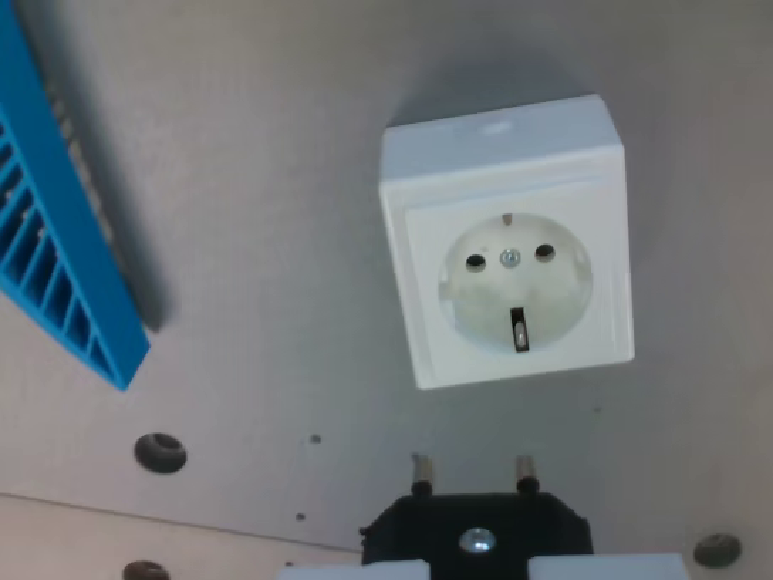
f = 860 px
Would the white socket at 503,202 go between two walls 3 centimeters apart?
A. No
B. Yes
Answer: A
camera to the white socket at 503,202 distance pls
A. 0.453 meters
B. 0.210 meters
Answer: B
